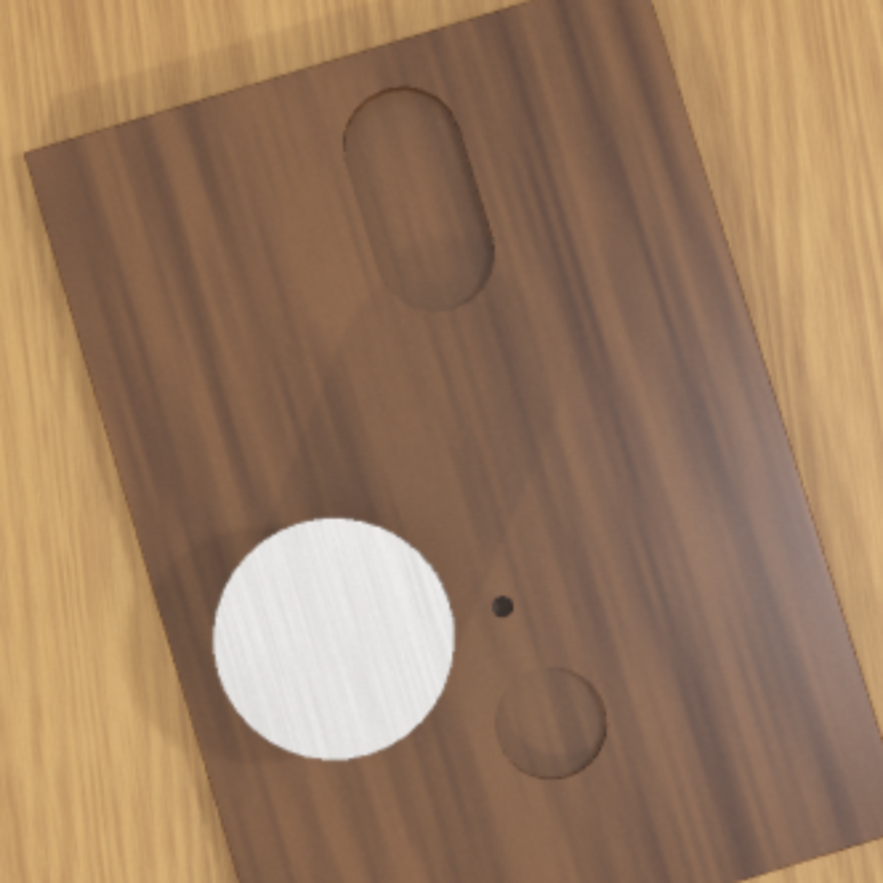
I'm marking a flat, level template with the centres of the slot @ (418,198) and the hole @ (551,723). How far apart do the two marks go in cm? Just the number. 13.1
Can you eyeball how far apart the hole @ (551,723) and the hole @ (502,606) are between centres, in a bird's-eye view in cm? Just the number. 3.0
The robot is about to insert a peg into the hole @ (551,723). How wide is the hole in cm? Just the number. 2.7
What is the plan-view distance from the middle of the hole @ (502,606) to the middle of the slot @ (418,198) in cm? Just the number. 10.1
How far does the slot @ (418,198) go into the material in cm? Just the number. 0.5
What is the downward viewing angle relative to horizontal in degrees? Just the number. 87
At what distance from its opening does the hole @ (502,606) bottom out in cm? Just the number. 0.8
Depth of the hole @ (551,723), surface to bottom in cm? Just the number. 0.4
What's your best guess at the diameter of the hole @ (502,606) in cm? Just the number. 0.5
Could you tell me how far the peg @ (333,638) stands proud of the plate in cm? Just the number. 3.7
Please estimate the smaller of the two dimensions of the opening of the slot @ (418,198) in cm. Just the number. 2.9
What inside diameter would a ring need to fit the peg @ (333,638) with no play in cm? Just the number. 5.4
